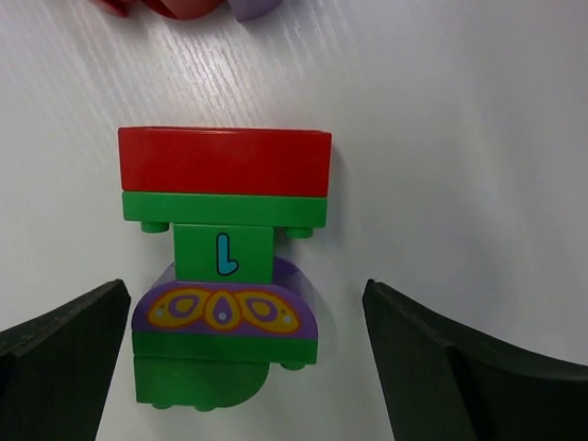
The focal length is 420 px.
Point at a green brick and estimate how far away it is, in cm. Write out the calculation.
Location: (206, 257)
Endpoints: (175, 252), (273, 255)
Size in pixels = √((273 − 175)² + (255 − 252)²) = 98 px
True size ≈ 3.1 cm
Depth = focal length × true size ÷ size in pixels = 420 × 3.1 ÷ 98 = 13.3 cm
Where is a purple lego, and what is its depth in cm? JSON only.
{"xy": [251, 2], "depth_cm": 12.4}
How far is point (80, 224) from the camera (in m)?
0.165
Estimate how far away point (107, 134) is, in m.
0.155
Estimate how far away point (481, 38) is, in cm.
13.9
